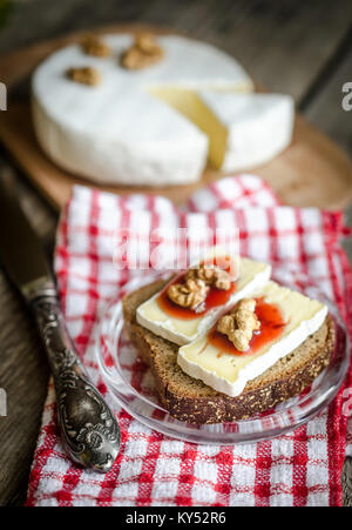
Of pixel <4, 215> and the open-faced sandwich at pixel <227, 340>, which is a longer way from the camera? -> pixel <4, 215>
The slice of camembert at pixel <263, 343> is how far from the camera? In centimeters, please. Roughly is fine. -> 55cm
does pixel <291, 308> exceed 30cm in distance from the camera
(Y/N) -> Y
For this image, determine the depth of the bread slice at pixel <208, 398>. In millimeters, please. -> 540mm
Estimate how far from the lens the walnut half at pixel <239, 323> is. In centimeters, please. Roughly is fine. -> 55cm
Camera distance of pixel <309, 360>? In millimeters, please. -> 563mm
